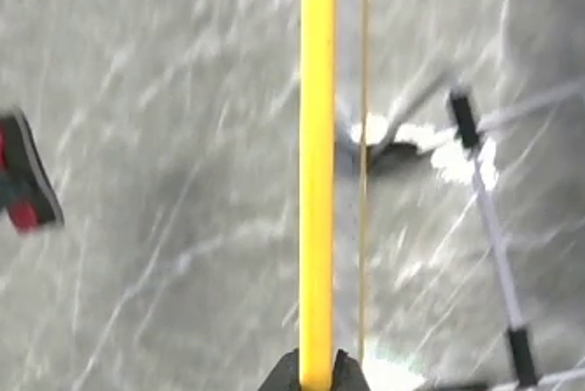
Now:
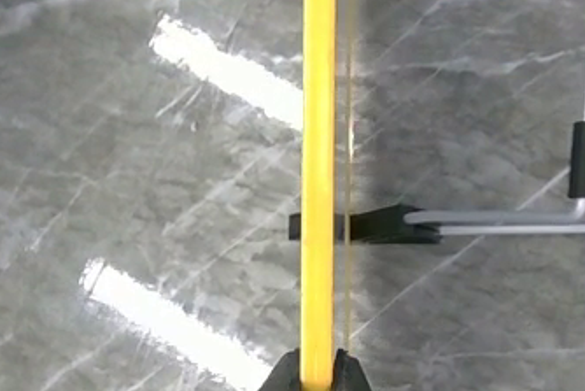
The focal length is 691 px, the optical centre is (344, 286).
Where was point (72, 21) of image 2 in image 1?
[215, 261]
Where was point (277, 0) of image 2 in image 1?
[352, 217]
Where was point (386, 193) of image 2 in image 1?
[465, 362]
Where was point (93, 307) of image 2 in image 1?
out of view
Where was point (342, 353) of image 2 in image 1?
on the gripper
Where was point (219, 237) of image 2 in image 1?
out of view
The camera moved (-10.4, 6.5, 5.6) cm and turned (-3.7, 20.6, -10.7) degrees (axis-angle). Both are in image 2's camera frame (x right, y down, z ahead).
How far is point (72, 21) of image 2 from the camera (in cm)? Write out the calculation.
Same point in image 1: (215, 261)
Lens distortion: small
Without the rotation = (215, 261) rotated by (3.7, -20.6, 10.7) degrees = (-61, 156)
Disparity in y = 156 − 21 = 135 px
Pixels from centre = 156 − 286 = -130 px
Depth = (focal length × move down − pixels from centre × move ahead) ÷ disparity = (691 × 6.5 − (-130) × 5.6) ÷ 135 = (4491.5 − (-728)) ÷ 135 = 5219.5 ÷ 135 = 38.7 cm
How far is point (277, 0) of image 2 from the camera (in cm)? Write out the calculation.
Same point in image 1: (352, 217)
Lens distortion: small
Without the rotation = (352, 217) rotated by (3.7, -20.6, 10.7) degrees = (112, 144)
Disparity in x = 112 − 277 = -165 px
Pixels from centre = 112 − 344 = -232 px
Depth = (focal length × move right − pixels from centre × move ahead) ÷ disparity = (691 × (-10.4) − (-232) × 5.6) ÷ (-165) = (-7186.4 − (-1299.2)) ÷ (-165) = -5887.2 ÷ (-165) = 35.7 cm
